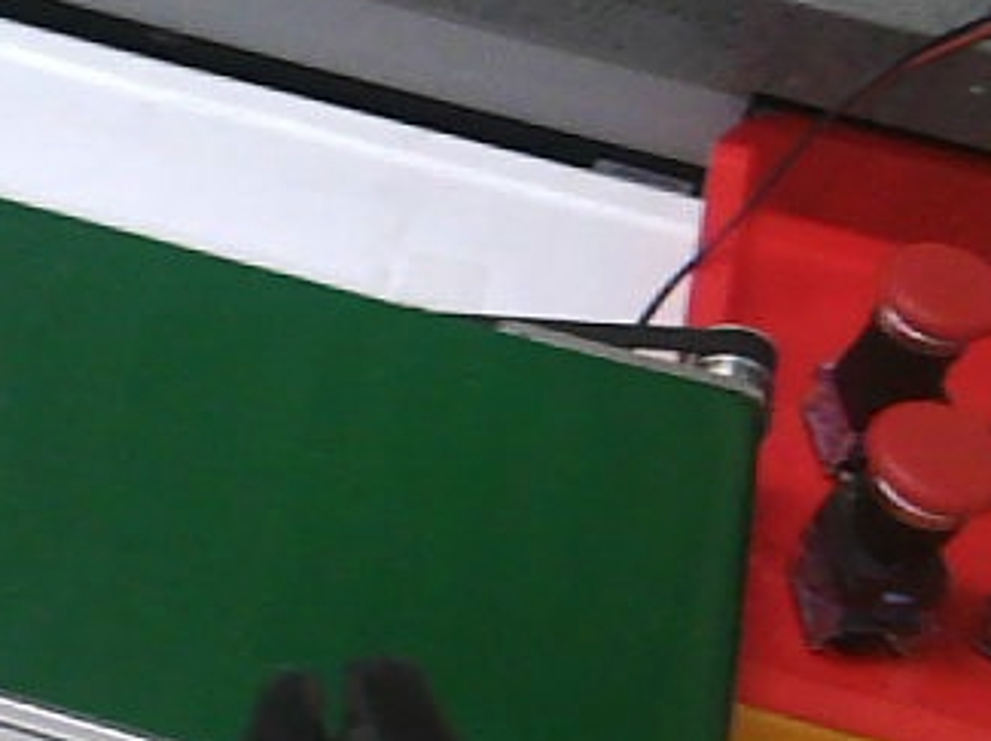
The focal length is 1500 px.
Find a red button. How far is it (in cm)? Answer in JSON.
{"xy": [940, 471], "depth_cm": 39.2}
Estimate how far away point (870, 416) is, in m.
0.47
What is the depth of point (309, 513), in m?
0.38
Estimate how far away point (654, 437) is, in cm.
40.2
